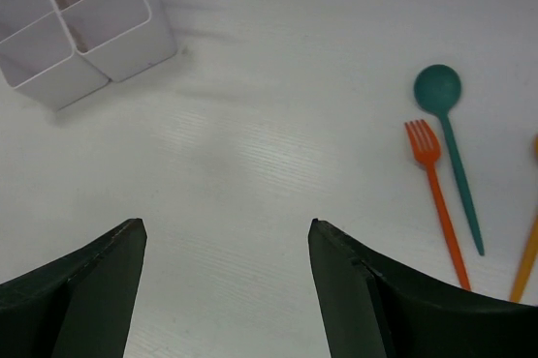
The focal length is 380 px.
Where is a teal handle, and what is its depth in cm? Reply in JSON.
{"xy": [457, 164], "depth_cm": 33.9}
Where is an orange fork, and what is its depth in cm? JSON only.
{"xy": [425, 144], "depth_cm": 34.7}
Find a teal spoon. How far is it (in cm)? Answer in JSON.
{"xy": [437, 89], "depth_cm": 35.4}
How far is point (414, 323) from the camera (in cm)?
6.5
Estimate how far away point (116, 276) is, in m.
0.114
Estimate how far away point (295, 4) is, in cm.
43.2
